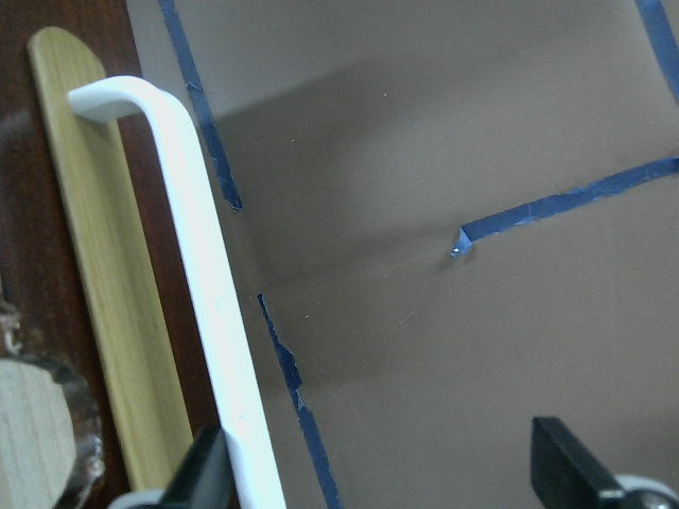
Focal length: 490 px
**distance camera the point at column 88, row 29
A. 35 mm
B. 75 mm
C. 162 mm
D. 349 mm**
C.

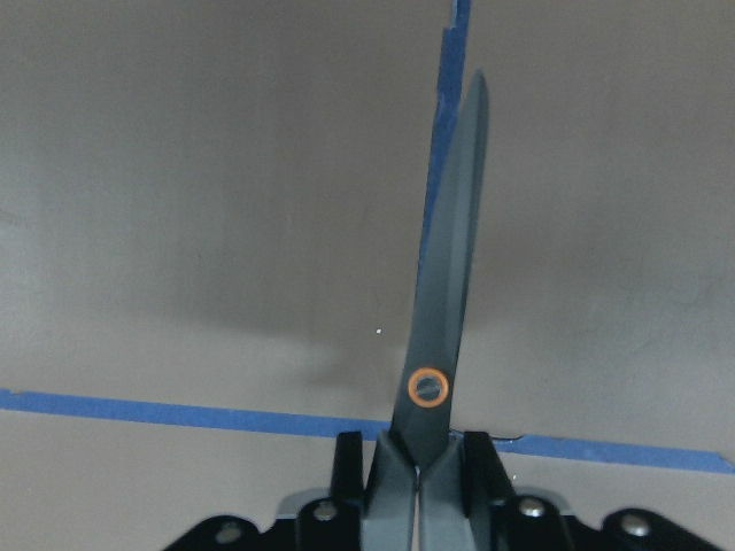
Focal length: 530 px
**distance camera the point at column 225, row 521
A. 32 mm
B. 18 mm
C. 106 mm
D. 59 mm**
C.

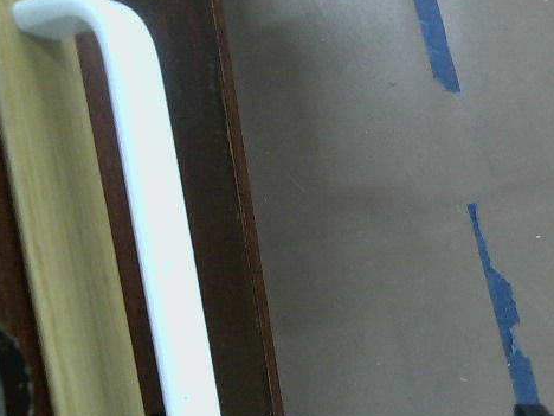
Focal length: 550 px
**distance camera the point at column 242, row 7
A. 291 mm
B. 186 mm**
A.

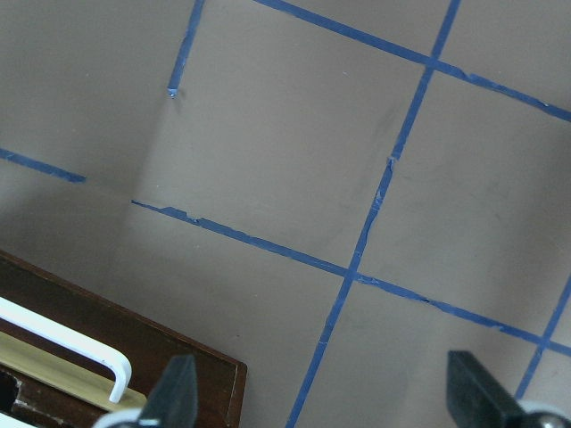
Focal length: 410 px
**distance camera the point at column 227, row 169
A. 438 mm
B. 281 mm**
A.

